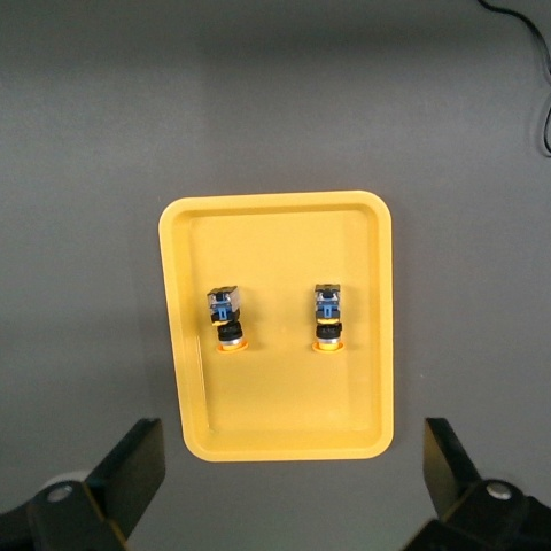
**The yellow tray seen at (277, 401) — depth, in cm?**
Roughly 58.1 cm

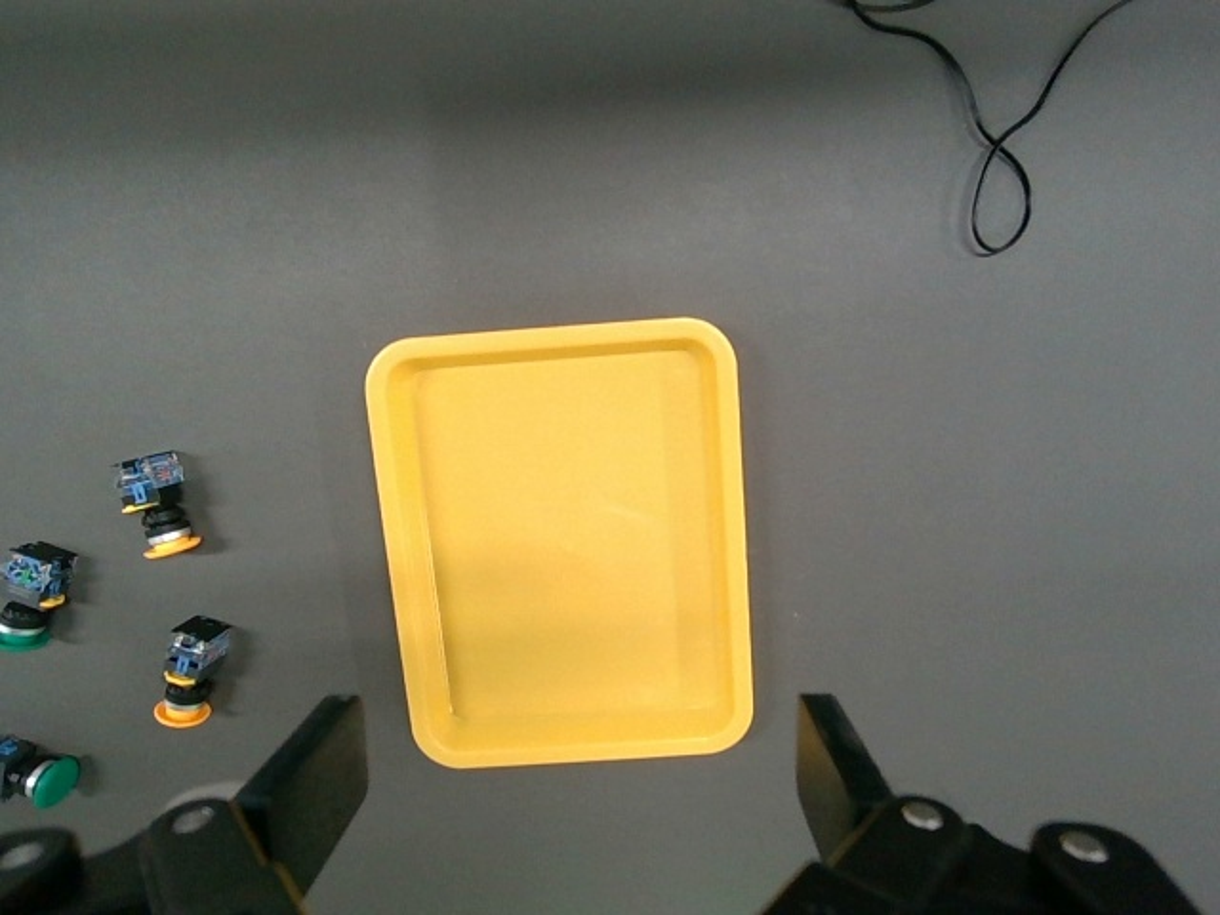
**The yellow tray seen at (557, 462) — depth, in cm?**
Roughly 56.2 cm

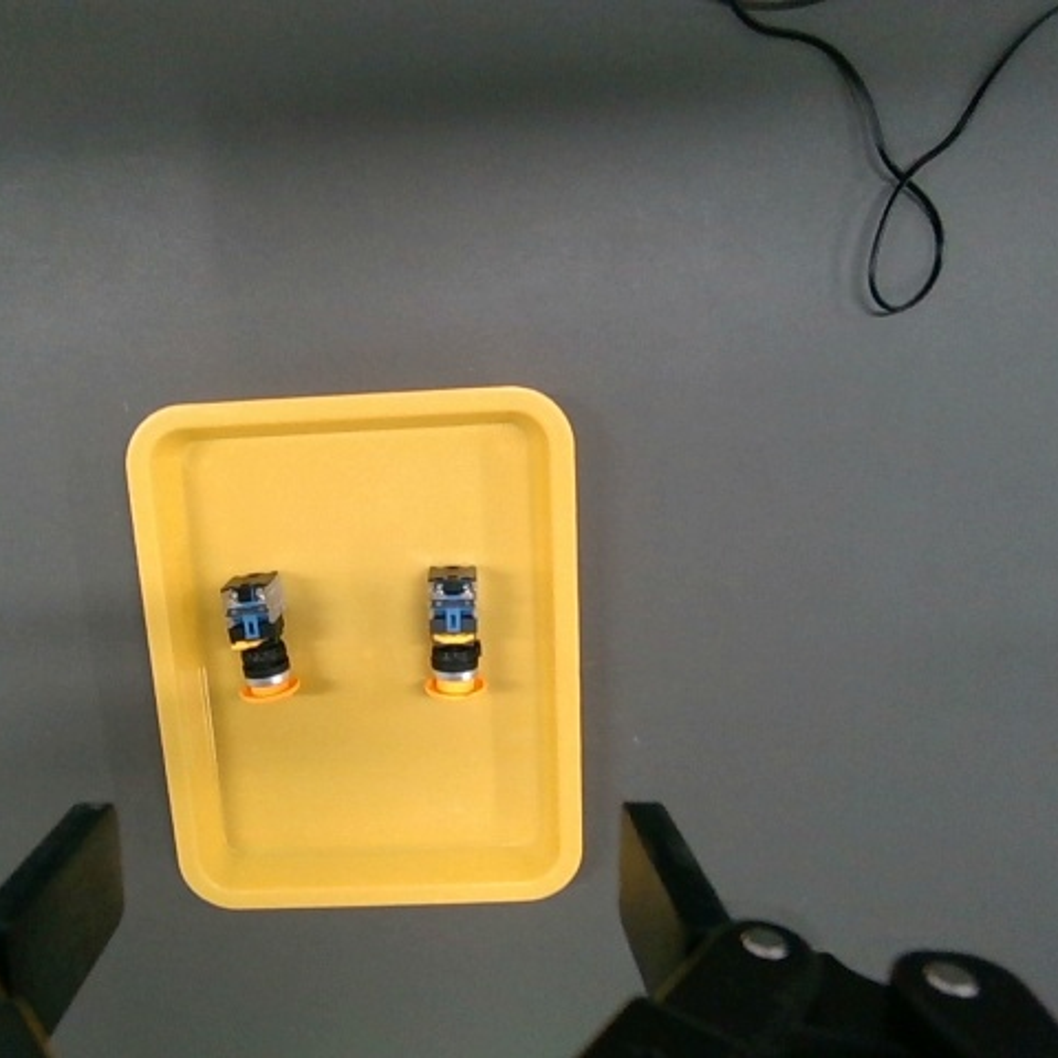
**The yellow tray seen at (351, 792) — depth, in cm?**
Roughly 57.9 cm

